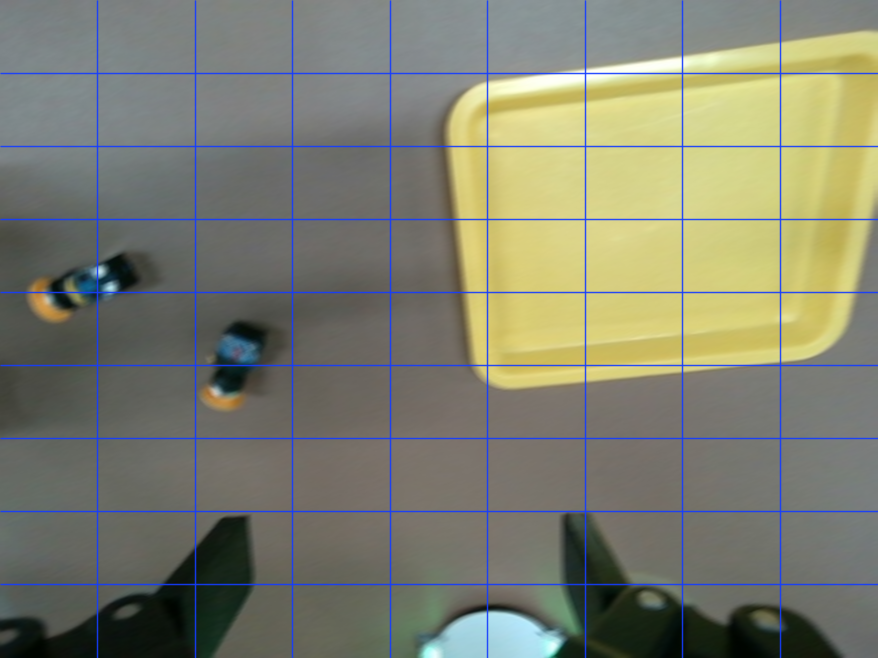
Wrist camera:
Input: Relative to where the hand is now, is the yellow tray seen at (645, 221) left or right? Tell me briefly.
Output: Should be right.
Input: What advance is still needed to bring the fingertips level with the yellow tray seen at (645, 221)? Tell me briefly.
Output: Looks like 309 mm.
